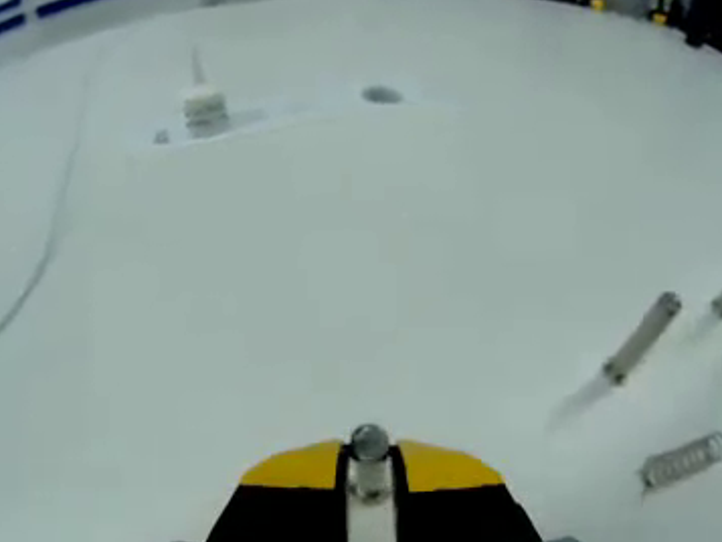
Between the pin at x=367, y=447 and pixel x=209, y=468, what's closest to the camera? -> The pin at x=367, y=447.
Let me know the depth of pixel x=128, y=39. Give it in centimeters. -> 58 cm.
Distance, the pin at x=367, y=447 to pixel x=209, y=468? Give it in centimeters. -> 9 cm.
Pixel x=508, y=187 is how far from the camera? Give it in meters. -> 0.30 m.
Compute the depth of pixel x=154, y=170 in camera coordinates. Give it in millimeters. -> 300 mm.
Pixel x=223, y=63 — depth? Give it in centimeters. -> 46 cm.
